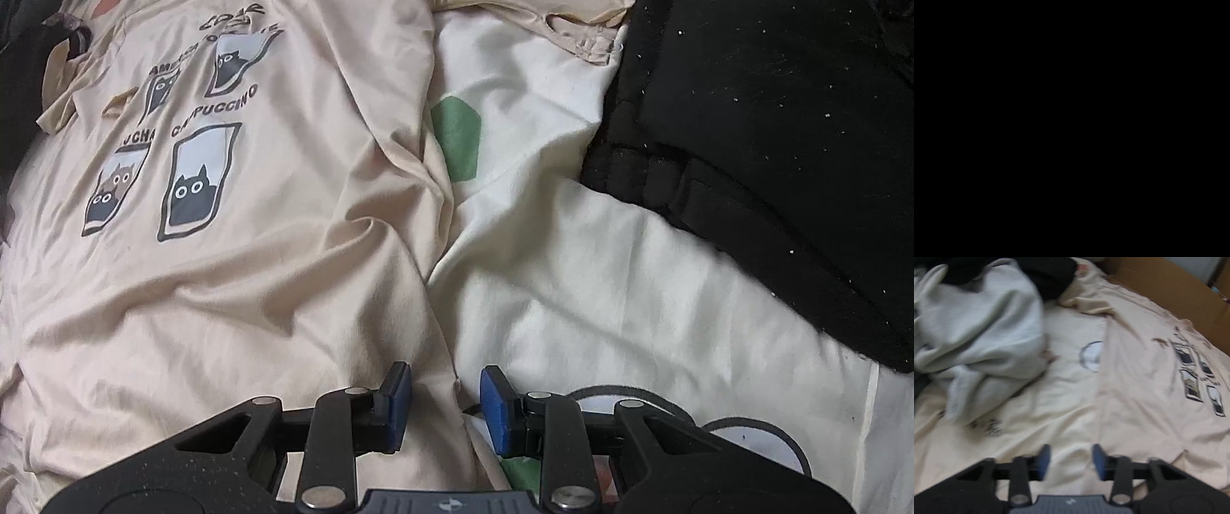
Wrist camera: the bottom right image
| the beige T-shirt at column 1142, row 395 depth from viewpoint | 25.4 cm |
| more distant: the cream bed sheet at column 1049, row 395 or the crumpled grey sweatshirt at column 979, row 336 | the cream bed sheet |
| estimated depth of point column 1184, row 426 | 23.4 cm |
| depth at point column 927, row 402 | 17.3 cm |
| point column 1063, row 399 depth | 22.8 cm |
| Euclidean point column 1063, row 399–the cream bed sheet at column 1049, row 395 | 2.0 cm |
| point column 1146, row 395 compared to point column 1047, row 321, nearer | point column 1146, row 395 |
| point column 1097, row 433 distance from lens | 20.6 cm |
